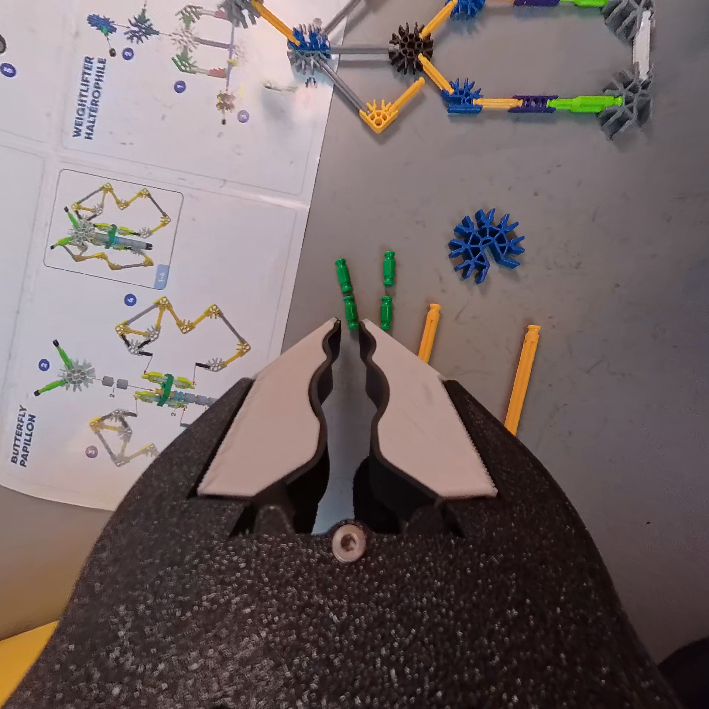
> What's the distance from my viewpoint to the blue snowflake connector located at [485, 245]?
6.2 in.
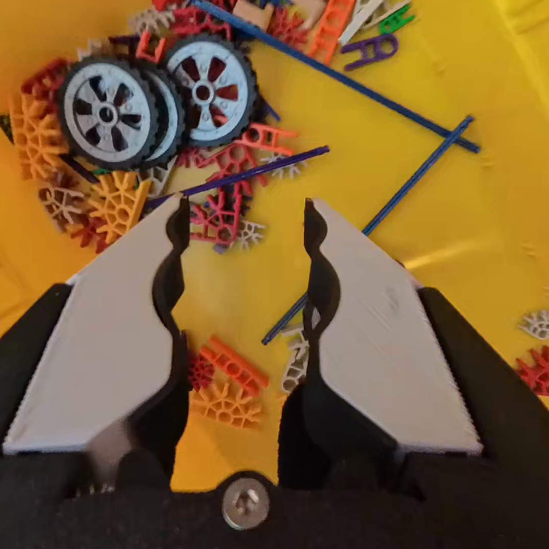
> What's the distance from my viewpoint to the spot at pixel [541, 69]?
5.0 in.
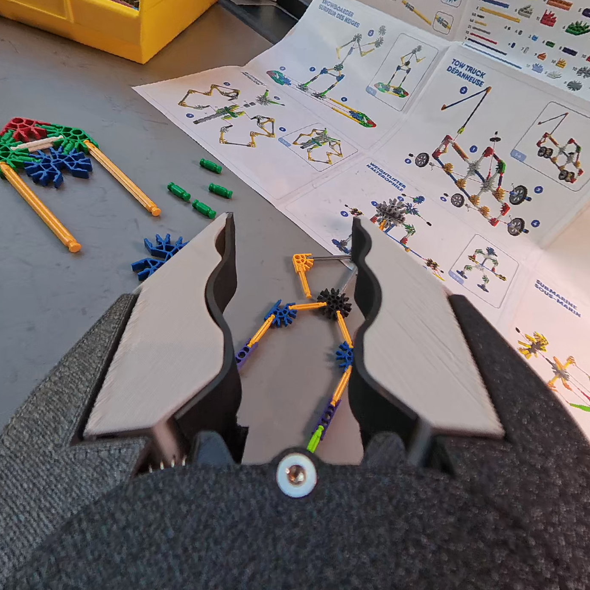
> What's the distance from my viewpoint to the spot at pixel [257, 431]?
7.0 in.
